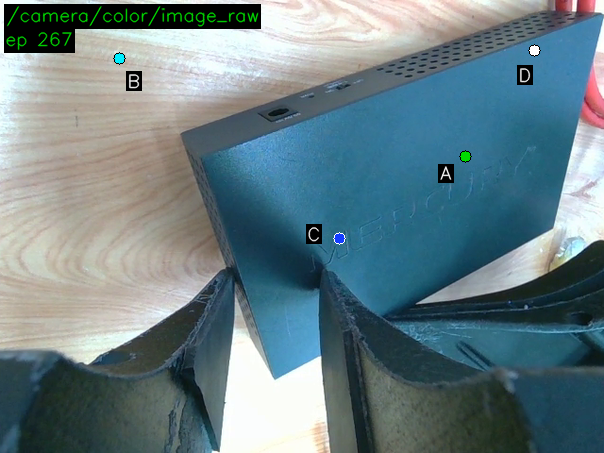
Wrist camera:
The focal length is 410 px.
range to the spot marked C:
14.2 cm
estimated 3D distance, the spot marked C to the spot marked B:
8.7 cm
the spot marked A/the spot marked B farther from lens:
The spot marked A
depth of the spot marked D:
14.7 cm
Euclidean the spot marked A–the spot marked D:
4.2 cm
